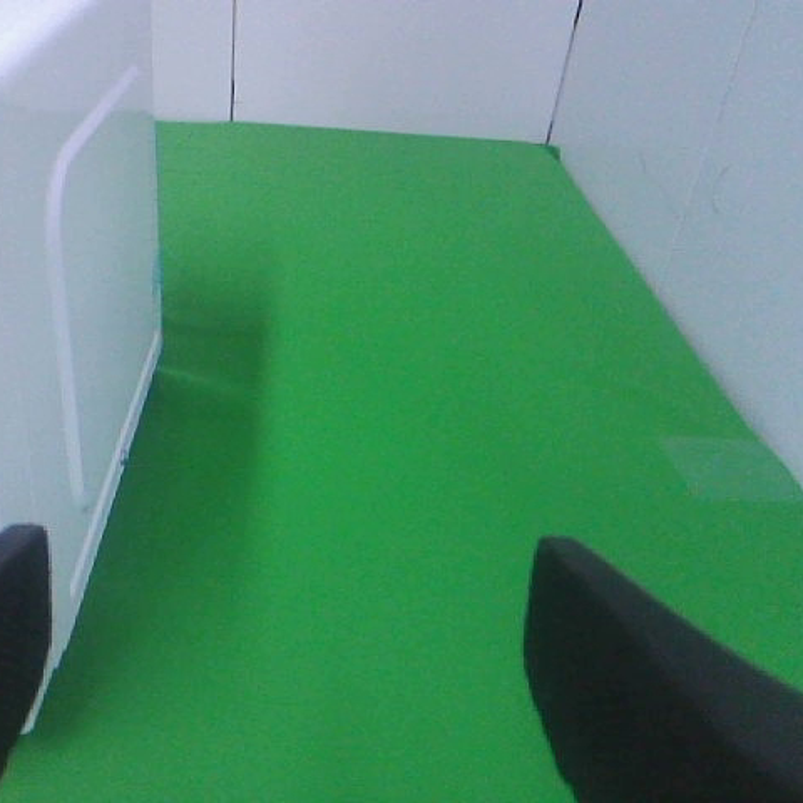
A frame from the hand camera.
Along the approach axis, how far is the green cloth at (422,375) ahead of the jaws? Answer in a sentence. Measured along the approach axis, the fingertips are short of the green cloth at (422,375) by 41.8 centimeters.
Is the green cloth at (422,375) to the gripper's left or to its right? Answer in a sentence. In the photo, the green cloth at (422,375) is found to the right of the gripper.
